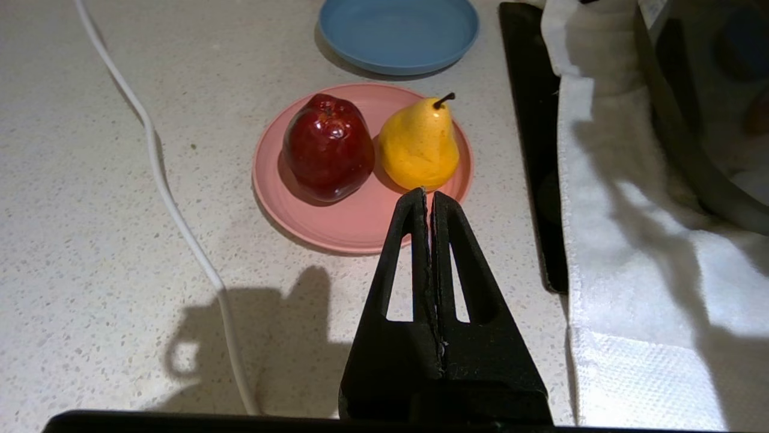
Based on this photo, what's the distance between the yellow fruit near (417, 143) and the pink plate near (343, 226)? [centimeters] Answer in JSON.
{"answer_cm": 9.5}
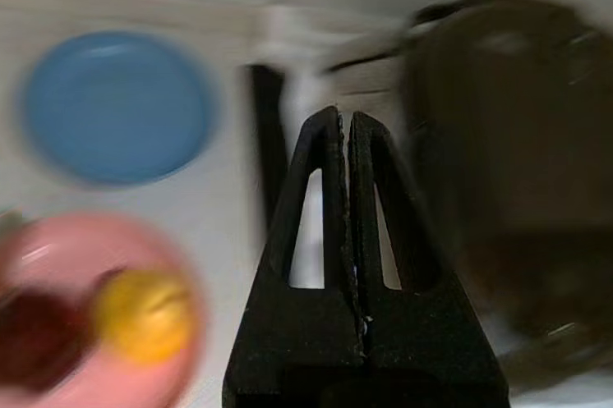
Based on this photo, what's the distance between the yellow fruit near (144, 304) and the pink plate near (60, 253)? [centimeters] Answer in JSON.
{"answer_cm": 10.2}
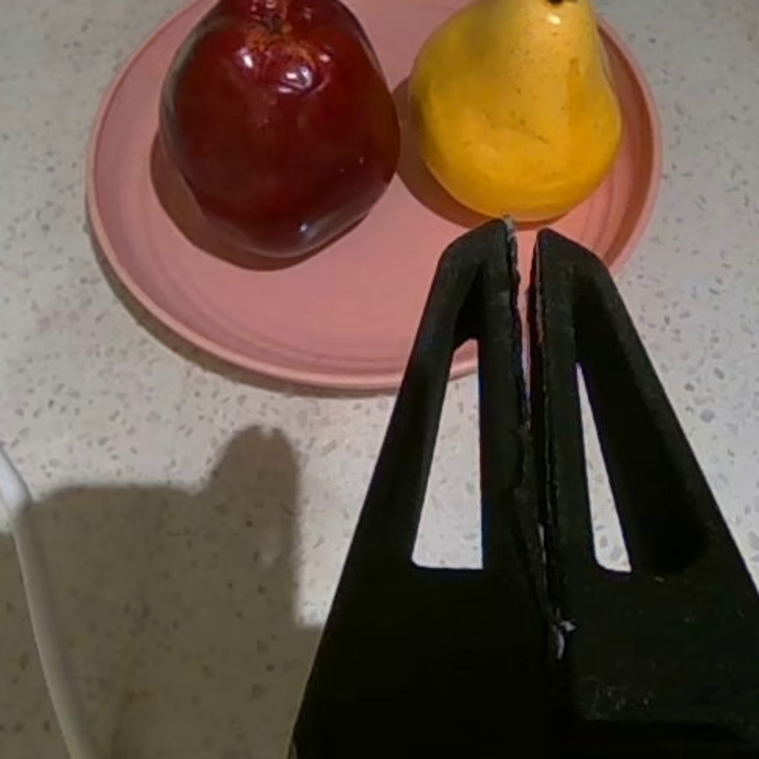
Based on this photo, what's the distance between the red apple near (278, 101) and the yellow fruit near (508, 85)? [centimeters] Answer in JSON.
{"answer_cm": 7.0}
